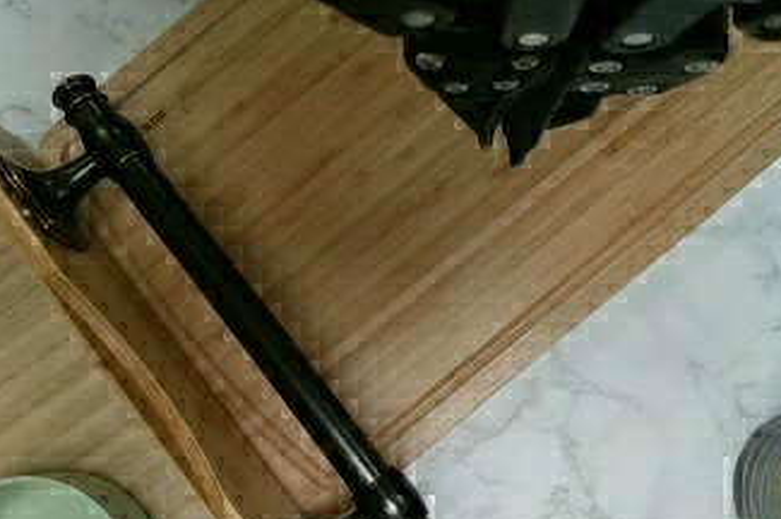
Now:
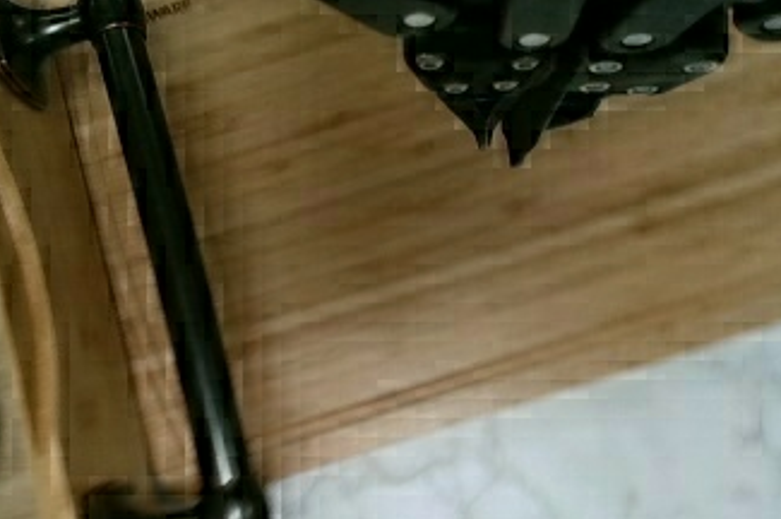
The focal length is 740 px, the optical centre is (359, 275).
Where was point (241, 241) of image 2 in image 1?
[287, 292]
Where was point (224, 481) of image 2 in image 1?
[370, 480]
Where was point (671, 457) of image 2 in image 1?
[712, 320]
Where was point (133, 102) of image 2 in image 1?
[165, 211]
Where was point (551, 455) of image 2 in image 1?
[614, 359]
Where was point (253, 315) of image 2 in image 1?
[324, 347]
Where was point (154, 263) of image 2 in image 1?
[238, 332]
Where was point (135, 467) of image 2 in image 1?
[286, 505]
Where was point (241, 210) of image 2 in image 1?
[276, 266]
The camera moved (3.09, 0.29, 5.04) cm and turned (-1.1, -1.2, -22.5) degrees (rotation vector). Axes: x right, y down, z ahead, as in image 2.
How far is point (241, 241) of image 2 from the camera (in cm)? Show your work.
In image 1: (287, 292)
Lens distortion: small
Without the rotation = (287, 292) rotated by (1.1, 1.2, 22.5) degrees = (304, 252)
Disparity in x = 304 - 241 = 63 px
Pixels from centre = 304 - 359 = -55 px
Depth = (focal length × move right - pixels from centre × move ahead) / disparity = (740 × 3.09 - (-55) × 5.04) / 63 = (2286.6 - (-277.2)) / 63 = 2563.8 / 63 = 40.7 cm
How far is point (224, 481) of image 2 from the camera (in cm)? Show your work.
In image 1: (370, 480)
Lens distortion: small
Without the rotation = (370, 480) rotated by (1.1, 1.2, 22.5) degrees = (309, 457)
Disparity in x = 309 - 224 = 85 px
Pixels from centre = 309 - 359 = -50 px
Depth = (focal length × move right - pixels from centre × move ahead) / disparity = (740 × 3.09 - (-50) × 5.04) / 85 = (2286.6 - (-252)) / 85 = 2538.6 / 85 = 29.9 cm
